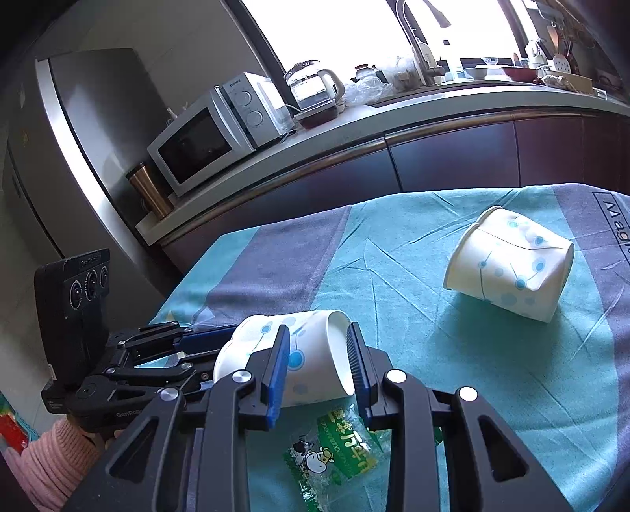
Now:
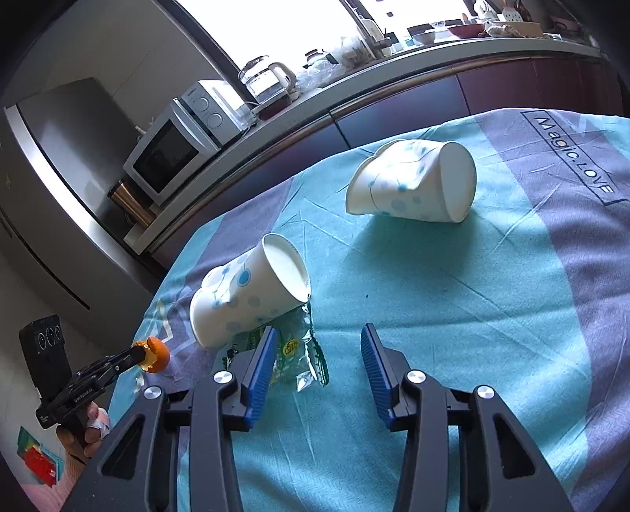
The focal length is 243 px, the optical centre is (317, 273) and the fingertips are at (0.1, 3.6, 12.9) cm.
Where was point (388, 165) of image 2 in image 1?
[497, 242]
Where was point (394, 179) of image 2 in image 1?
[510, 268]
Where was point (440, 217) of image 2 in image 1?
[539, 317]
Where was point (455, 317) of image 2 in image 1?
[536, 423]
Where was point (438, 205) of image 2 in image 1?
[546, 309]
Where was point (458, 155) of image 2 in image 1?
[571, 254]
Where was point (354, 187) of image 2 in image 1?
[459, 261]
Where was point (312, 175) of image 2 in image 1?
[376, 211]
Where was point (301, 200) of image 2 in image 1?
[364, 240]
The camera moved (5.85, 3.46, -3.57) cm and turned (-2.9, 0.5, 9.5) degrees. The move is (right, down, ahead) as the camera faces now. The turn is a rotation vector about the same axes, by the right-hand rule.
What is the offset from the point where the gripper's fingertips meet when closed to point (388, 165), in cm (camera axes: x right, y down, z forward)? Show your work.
In image 1: (497, 242)
Lens distortion: too large to triangulate
Estimated depth ≈ 16.0 cm
Right of the camera ≈ 5.3 cm
Down from the camera ≈ -7.9 cm
Offset = (right, down, depth) − fingertips = (5.3, -7.9, 16.0) − (0.1, 3.6, 12.9) = (5.2, -11.5, 3.1) cm
Between the fingers? no
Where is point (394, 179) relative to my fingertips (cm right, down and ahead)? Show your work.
In image 1: (510, 268)
Lens distortion: too large to triangulate
Estimated depth ≈ 14.4 cm
Right of the camera ≈ 5.1 cm
Down from the camera ≈ -6.1 cm
Offset = (right, down, depth) − fingertips = (5.1, -6.1, 14.4) − (0.1, 3.6, 12.9) = (5.0, -9.7, 1.5) cm
Between the fingers? no
